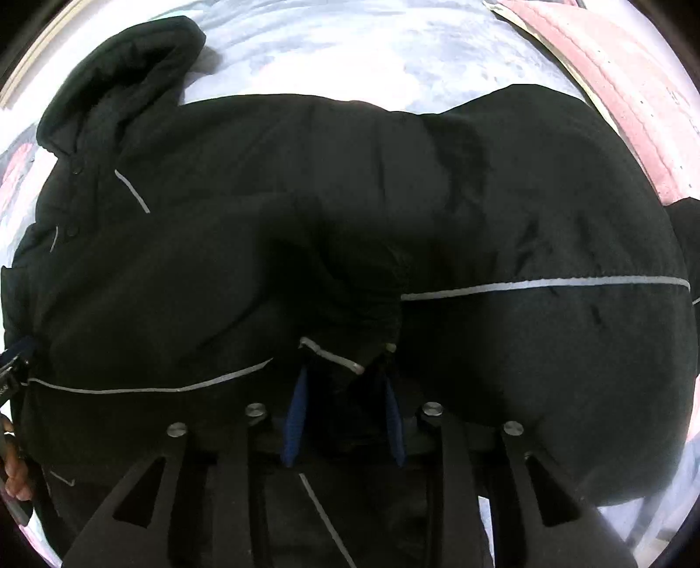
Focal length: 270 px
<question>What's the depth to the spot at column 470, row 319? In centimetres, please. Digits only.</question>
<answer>11.6</answer>
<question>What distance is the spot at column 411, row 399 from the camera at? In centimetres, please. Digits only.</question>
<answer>8.3</answer>
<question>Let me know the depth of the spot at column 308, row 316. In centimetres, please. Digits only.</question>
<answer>12.7</answer>
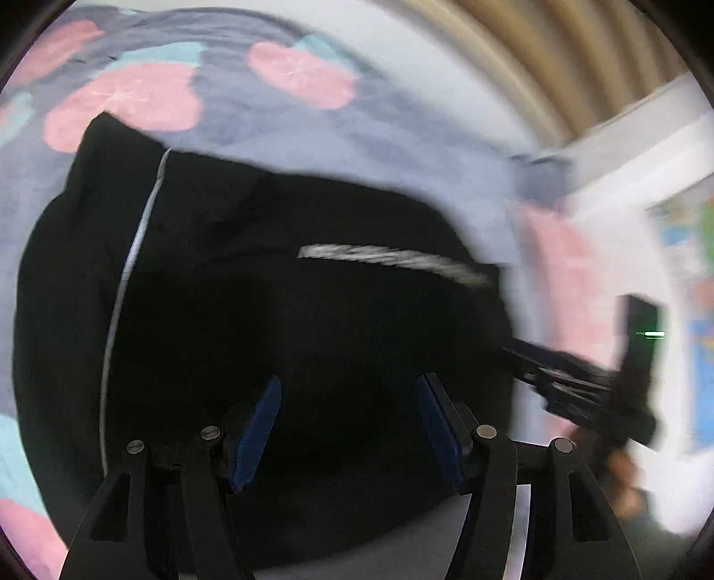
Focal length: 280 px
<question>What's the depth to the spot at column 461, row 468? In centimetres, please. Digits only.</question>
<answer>6.3</answer>
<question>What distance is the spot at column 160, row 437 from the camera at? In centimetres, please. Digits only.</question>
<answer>12.9</answer>
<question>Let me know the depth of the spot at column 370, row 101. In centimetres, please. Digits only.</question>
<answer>42.8</answer>
